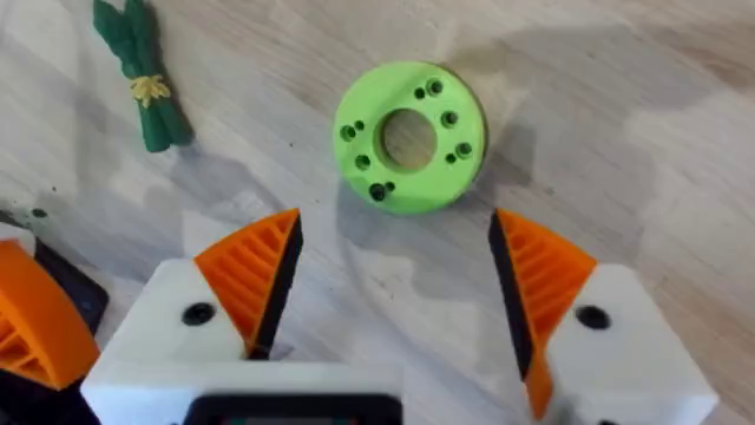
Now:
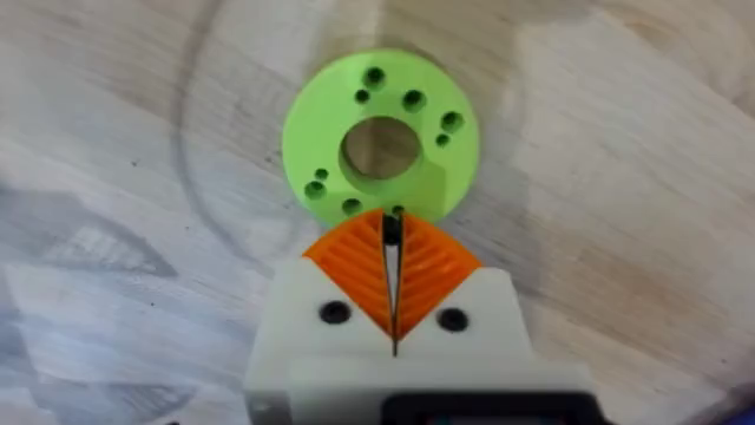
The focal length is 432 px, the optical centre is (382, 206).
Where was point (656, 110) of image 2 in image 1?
[741, 144]
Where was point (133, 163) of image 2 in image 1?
[291, 144]
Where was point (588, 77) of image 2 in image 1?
[671, 108]
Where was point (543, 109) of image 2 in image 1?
[627, 133]
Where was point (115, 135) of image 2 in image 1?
[283, 122]
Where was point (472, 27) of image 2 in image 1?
[567, 60]
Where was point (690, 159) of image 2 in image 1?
out of view
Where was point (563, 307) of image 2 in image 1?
hidden
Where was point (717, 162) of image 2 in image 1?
out of view
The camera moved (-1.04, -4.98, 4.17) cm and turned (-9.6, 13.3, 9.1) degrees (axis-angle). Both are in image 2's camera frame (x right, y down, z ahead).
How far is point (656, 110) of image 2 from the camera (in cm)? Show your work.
In image 1: (741, 144)
Lens distortion: small
Corrected for the turn = (741, 144) rotated by (9.6, -13.3, -9.1) degrees = (591, 38)
Shift in y = 38 - 110 = -72 px
Pixels from centre = 38 - 206 = -168 px
Depth = (focal length * move down - pixels from centre * move ahead) / shift = (432 * (-4.98) - (-168) * 4.17) / (-72) = (-2151.36 - (-700.56)) / (-72) = -1450.8 / (-72) = 20.1 cm
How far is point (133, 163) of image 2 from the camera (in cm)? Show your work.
In image 1: (291, 144)
Lens distortion: small
Corrected for the turn = (291, 144) rotated by (9.6, -13.3, -9.1) degrees = (157, 85)
Shift in y = 85 - 163 = -78 px
Pixels from centre = 85 - 206 = -121 px
Depth = (focal length * move down - pixels from centre * move ahead) / shift = (432 * (-4.98) - (-121) * 4.17) / (-78) = (-2151.36 - (-504.57)) / (-78) = -1646.79 / (-78) = 21.1 cm
